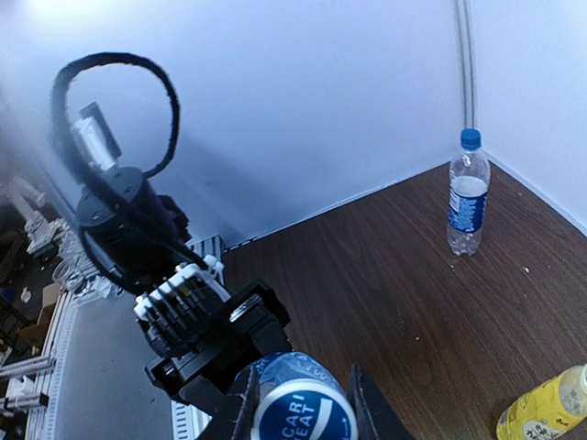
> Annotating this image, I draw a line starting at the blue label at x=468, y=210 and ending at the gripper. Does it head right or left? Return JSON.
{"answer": "left"}
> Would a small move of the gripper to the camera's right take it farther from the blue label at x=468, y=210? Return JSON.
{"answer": "no"}
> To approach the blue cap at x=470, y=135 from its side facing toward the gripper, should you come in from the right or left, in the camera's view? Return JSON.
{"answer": "left"}
